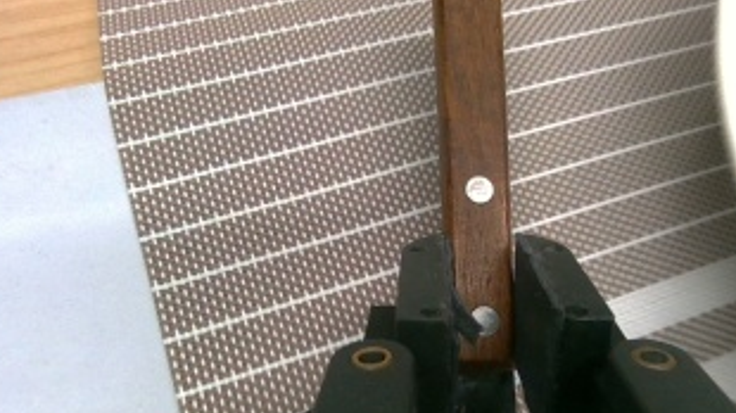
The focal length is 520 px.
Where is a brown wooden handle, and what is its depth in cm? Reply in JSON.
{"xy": [483, 164], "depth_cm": 10.0}
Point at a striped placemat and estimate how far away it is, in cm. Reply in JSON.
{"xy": [271, 81], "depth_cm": 13.9}
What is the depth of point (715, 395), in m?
0.065
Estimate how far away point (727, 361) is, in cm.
13.0
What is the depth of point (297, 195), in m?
0.130
